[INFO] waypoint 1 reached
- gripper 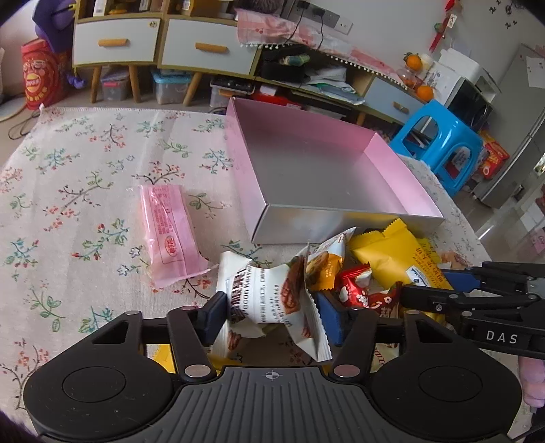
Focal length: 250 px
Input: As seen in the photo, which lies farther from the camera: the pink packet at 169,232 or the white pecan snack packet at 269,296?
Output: the pink packet
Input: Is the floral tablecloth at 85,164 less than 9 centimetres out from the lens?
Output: no
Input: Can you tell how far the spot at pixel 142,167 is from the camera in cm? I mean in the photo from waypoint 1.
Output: approximately 23.0 centimetres
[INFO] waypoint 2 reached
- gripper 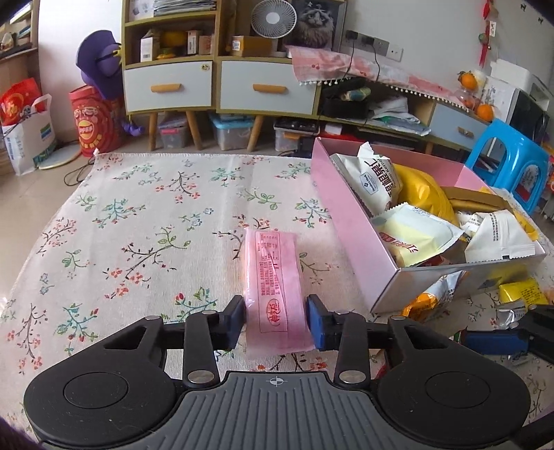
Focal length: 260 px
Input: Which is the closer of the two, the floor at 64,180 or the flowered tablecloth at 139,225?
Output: the flowered tablecloth
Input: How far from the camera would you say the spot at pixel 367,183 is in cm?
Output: approximately 21.2 centimetres
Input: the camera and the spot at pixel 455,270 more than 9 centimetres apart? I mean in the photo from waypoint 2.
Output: yes
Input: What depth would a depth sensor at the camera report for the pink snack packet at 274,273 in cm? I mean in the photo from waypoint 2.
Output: approximately 14.9 centimetres
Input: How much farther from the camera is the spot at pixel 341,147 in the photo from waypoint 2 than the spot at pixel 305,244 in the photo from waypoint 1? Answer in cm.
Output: 4.5 centimetres
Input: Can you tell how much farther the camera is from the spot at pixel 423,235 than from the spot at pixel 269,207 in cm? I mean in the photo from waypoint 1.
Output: approximately 11.3 centimetres
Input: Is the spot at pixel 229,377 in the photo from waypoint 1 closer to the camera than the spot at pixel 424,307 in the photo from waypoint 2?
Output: yes
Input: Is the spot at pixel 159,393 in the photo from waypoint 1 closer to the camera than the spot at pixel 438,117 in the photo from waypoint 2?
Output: yes
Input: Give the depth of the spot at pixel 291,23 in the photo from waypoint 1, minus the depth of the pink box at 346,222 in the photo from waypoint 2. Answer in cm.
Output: 56.6 centimetres
